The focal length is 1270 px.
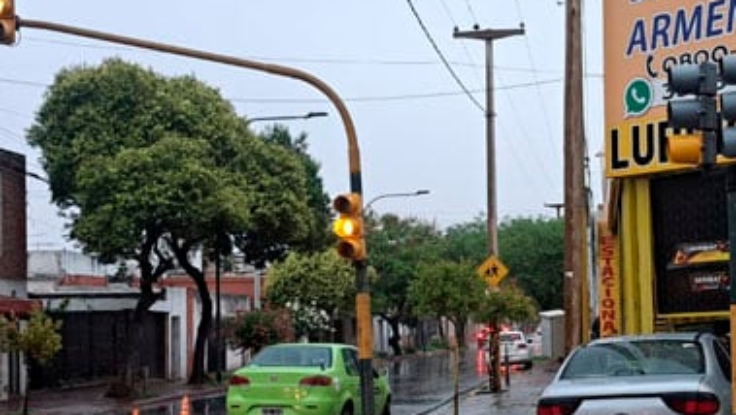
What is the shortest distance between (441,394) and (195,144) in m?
9.02

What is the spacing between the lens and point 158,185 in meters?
31.9

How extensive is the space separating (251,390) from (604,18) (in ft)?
24.3

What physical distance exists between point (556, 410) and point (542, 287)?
58.0 m

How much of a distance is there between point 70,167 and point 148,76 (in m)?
3.17

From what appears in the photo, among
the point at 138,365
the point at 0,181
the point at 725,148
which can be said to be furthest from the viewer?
the point at 138,365

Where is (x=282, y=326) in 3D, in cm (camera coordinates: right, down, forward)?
(-296, 416, 4446)

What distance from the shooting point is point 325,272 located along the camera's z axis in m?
41.7

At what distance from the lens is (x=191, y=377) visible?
3826cm

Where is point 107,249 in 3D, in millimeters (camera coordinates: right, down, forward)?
(-6503, 1069, 32471)

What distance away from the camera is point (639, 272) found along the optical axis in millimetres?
14703

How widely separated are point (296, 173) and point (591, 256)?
10.1 m

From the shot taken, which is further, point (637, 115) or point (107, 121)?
point (107, 121)

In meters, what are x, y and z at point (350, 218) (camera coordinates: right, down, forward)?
(-0.19, 0.12, 14.35)

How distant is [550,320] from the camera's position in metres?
52.8

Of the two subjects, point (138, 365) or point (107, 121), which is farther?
point (138, 365)

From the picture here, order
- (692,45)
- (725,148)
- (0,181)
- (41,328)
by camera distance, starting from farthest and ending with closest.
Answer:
(0,181)
(41,328)
(692,45)
(725,148)

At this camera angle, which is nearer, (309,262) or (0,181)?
(0,181)

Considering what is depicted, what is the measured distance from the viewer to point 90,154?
1308 inches

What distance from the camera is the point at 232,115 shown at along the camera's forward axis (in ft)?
116

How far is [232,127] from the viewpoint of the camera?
1380 inches

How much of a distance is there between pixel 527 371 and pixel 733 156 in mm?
35825

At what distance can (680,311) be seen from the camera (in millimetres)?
14392
